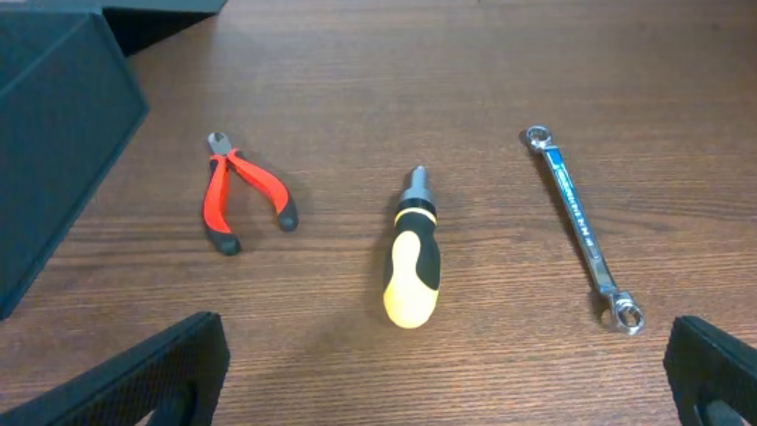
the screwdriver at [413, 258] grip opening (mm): 24
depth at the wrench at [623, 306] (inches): 9.7
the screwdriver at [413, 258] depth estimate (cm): 23.5
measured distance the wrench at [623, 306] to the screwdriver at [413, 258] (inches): 4.6
